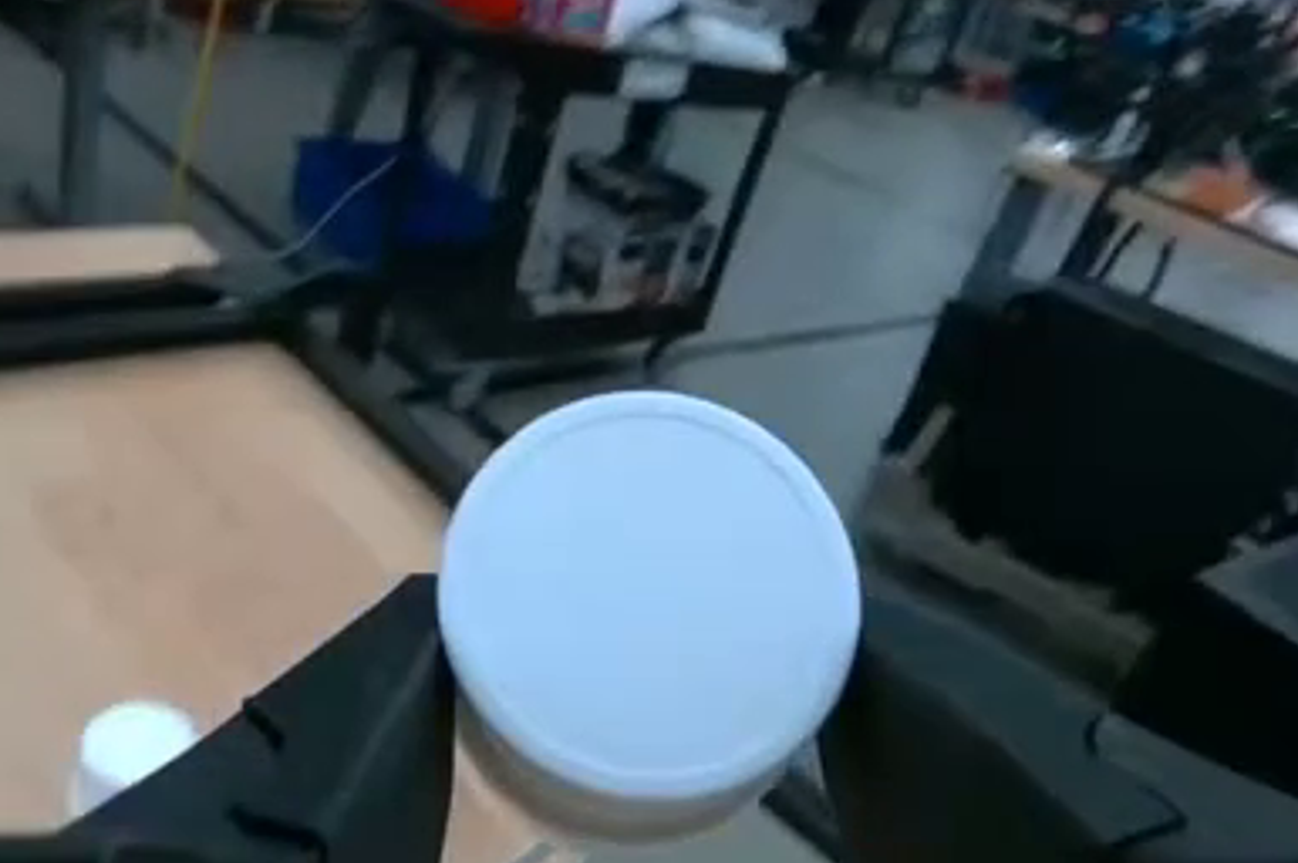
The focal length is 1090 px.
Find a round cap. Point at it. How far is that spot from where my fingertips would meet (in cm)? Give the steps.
Where the fingertips would meet: at (625, 616), depth: about 10.9 cm
Round cap: at (645, 561), depth: about 8.9 cm
Forward = object depth - fingertip depth = 8.9 - 10.9 = -2.0 cm
Right of the fingertips: about 0.0 cm
Down from the fingertips: about -0.8 cm
Distance = sqrt(forward^2 + right^2 + down^2) = sqrt((-2.0)^2 + 0.0^2 + (-0.8)^2) = 2.2 cm
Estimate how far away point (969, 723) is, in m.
0.072
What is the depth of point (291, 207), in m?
3.084
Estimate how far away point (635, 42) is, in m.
2.287
